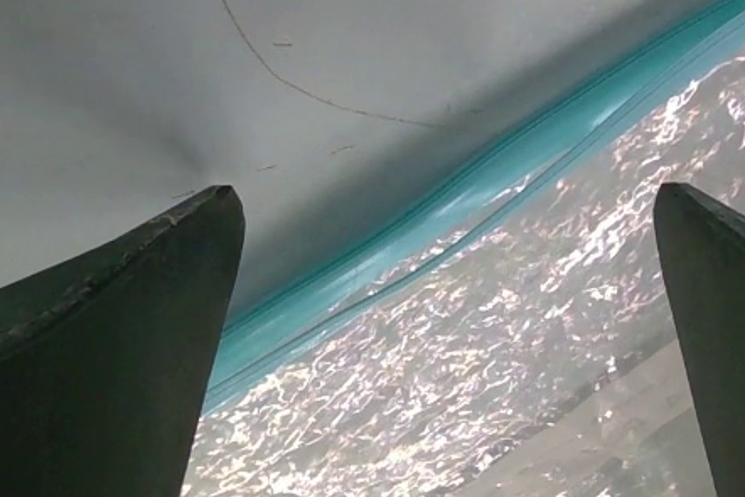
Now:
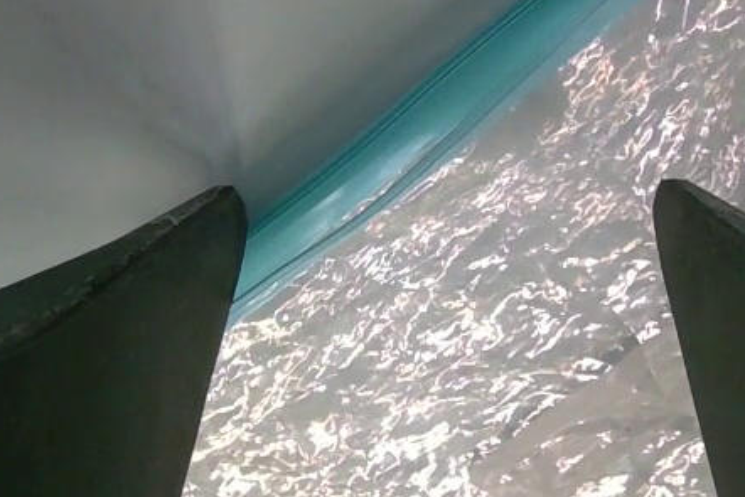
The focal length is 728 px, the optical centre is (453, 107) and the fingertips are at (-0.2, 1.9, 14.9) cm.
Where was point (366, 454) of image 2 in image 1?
[353, 493]
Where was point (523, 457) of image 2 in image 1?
[481, 496]
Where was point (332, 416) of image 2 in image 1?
[332, 457]
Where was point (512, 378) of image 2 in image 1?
[486, 425]
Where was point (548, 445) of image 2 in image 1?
[502, 485]
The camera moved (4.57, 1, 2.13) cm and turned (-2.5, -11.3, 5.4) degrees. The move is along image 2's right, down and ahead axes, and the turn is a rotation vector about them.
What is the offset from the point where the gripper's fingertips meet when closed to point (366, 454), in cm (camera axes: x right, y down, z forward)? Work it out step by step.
Same point in image 1: (353, 493)
Lens distortion: small
Corrected for the turn = (353, 493) rotated by (2.5, 11.3, -5.4) degrees = (532, 453)
Parallax in x = 532 - 366 = 166 px
Pixels from centre = 532 - 453 = 79 px
Depth = (focal length * move right - pixels from centre * move ahead) / parallax = (728 * 4.57 - 79 * 2.13) / 166 = (3326.96 - 168.27) / 166 = 3158.69 / 166 = 19.0 cm
Right of the camera = (x - centre x) * depth / focal length = (366 - 453) * 19.0 / 728 = -2.3 cm
Down from the camera = (y - centre y) * depth / focal length = (454 - 107) * 19.0 / 728 = 9.1 cm
From the fingertips = (right, down, depth) - fingertips = (-2.3, 9.1, 19.0) - (-0.2, 1.9, 14.9) = (-2.1, 7.2, 4.1) cm
Would the fingertips close on that exact spot? no
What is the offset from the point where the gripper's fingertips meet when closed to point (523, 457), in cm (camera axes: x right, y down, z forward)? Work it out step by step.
Same point in image 1: (481, 496)
Lens distortion: small
Corrected for the turn = (481, 496) rotated by (2.5, 11.3, -5.4) degrees = (661, 457)
Parallax in x = 661 - 523 = 138 px
Pixels from centre = 661 - 453 = 208 px
Depth = (focal length * move right - pixels from centre * move ahead) / parallax = (728 * 4.57 - 208 * 2.13) / 138 = (3326.96 - 443.04) / 138 = 2883.92 / 138 = 20.9 cm
Right of the camera = (x - centre x) * depth / focal length = (523 - 453) * 20.9 / 728 = 2.0 cm
Down from the camera = (y - centre y) * depth / focal length = (457 - 107) * 20.9 / 728 = 10.0 cm
From the fingertips = (right, down, depth) - fingertips = (2.0, 10.0, 20.9) - (-0.2, 1.9, 14.9) = (2.2, 8.1, 6.0) cm
Would the fingertips close on that exact spot? no
